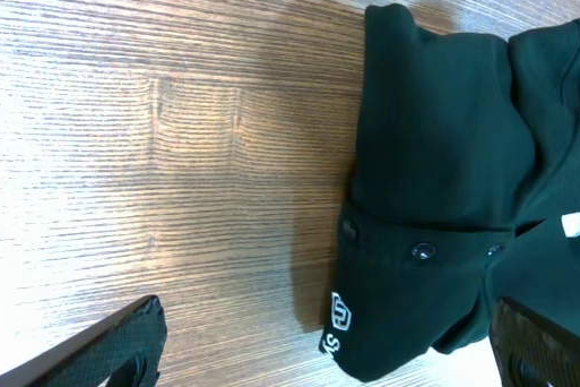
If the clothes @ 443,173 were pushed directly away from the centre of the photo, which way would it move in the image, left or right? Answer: right
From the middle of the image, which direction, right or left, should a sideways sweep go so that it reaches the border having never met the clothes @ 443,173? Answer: left
